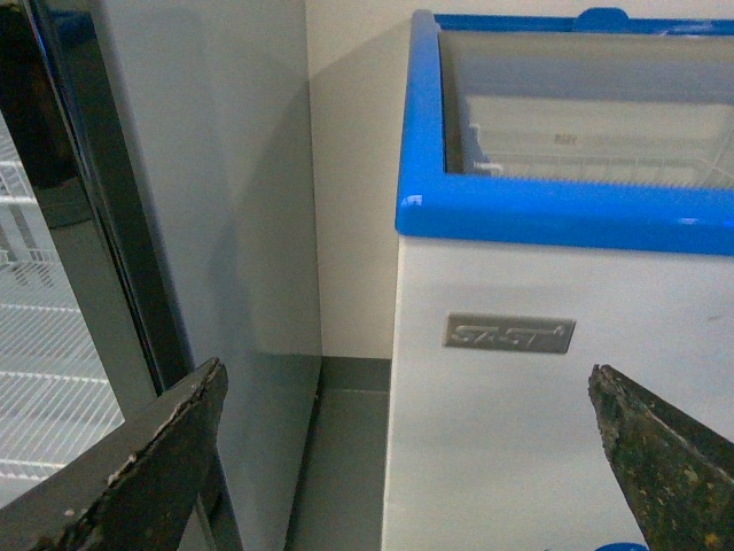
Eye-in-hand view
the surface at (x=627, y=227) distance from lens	0.220 m
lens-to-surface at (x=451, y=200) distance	0.223 m
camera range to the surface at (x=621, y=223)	0.219 m
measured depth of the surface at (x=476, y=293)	0.248 m
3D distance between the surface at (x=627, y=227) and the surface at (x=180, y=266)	0.278 m
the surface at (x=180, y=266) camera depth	0.323 m
